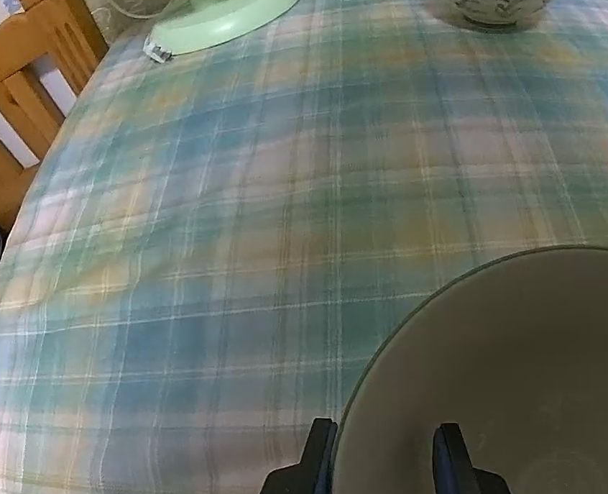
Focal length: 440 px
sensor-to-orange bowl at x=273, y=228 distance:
Can't see any orange bowl
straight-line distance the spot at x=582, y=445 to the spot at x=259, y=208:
0.202 metres
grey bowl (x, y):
x=560, y=384
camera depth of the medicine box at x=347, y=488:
Not visible
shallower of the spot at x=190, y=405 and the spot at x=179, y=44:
The spot at x=190, y=405
